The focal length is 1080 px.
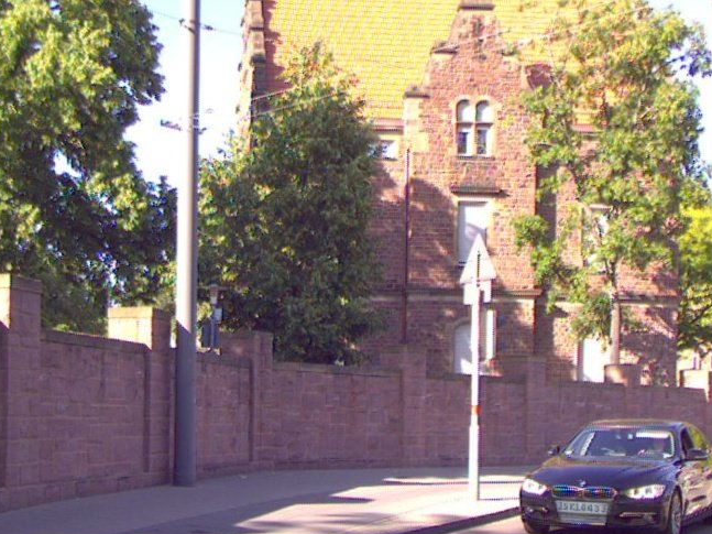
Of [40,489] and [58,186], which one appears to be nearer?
[40,489]

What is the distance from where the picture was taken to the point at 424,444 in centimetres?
2528

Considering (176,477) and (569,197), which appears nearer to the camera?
(176,477)

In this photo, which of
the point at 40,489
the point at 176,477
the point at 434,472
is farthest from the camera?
the point at 434,472

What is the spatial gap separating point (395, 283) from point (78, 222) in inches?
580

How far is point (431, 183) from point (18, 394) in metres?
33.5

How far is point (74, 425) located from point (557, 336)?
111ft

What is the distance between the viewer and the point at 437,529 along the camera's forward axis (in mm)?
13361

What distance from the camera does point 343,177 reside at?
2602 centimetres

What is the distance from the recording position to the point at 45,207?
32.8m

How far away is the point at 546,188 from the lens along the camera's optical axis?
1836 inches

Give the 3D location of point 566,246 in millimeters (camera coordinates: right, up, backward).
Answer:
(8428, 732, -46499)

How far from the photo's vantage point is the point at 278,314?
26.3m

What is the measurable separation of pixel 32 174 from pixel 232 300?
958 cm

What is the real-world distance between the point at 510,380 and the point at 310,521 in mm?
16053

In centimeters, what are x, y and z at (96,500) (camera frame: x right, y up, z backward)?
(-316, -273, -1278)

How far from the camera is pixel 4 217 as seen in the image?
101 ft

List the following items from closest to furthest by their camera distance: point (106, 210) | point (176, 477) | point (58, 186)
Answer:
point (176, 477) < point (58, 186) < point (106, 210)

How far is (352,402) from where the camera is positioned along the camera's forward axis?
23.5 m

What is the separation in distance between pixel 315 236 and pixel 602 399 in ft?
32.9

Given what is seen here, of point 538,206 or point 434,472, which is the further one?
point 538,206

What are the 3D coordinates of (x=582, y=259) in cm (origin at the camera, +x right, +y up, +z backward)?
(780, 17, -3999)

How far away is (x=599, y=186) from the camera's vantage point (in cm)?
3969
